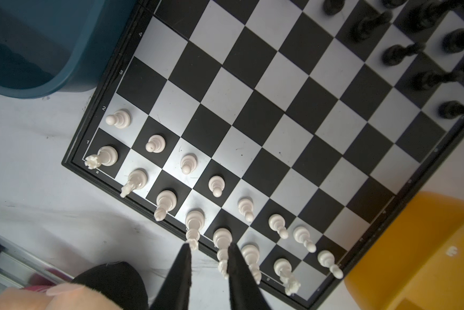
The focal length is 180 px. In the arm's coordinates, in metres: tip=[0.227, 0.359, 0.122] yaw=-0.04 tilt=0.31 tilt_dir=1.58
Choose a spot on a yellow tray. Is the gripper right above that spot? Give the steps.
Yellow tray: at (414, 262)
Spot straight below the gripper: (207, 190)
Error right in the picture ≈ 0.177 m
Error up in the picture ≈ -0.046 m
Picture right, in the arm's axes = (cos(yaw), sin(yaw)) = (cos(-0.04), sin(-0.04)) = (0.999, -0.040)
Picture up, in the arm's axes = (-sin(yaw), cos(yaw)) = (0.040, 0.999)
Move = error right × picture right + error up × picture up = 0.177 × (0.999, -0.040) + (-0.046) × (0.040, 0.999) = (0.175, -0.053) m
Goal = tip + move = (0.227, 0.359) + (0.175, -0.053) = (0.402, 0.306) m
Distance to move = √(0.175² + (-0.053)²) = 0.183 m
Lined up (within 0.02 m)? 0.183 ≥ 0.02, so no
